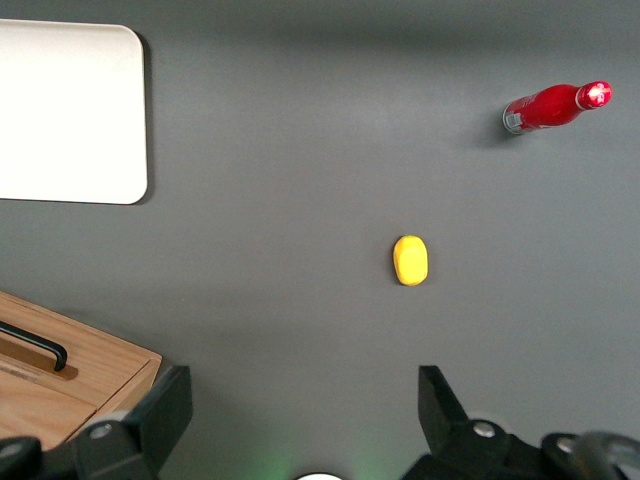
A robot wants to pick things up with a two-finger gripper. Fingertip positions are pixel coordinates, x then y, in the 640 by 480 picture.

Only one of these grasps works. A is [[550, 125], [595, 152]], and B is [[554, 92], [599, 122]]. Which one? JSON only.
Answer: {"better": "B", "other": "misses"}

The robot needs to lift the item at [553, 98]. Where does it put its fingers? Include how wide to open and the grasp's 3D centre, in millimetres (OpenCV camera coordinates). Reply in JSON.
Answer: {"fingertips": [[572, 79], [579, 121]], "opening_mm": 49, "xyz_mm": [293, -162, 445]}

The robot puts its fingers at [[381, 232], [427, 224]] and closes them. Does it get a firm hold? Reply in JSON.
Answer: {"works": false, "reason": "misses"}

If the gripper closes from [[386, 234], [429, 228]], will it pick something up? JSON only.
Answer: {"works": false, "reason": "slips"}

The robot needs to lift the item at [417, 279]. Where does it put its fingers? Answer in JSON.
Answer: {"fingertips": [[386, 261], [429, 255]]}

